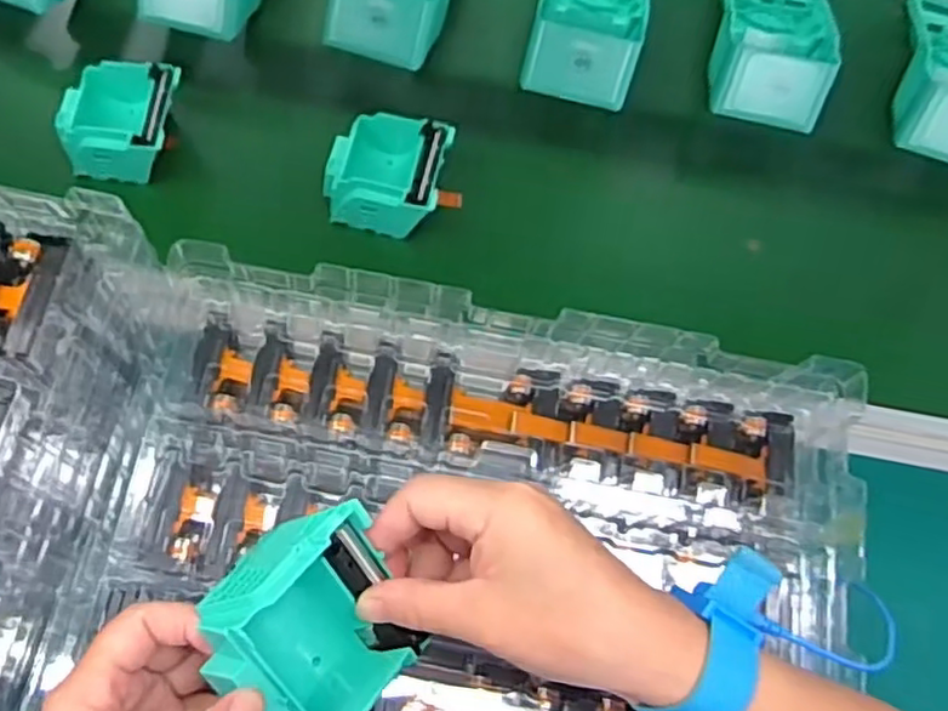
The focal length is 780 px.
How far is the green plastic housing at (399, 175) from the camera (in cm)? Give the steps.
Edges: (323, 195), (459, 195)
Real size ≈ 9.5 cm
Size in pixels = 459 - 323 = 136 px
Distance = focal length * real size / size in pixels = 780 * 9.5 / 136 = 54.5 cm
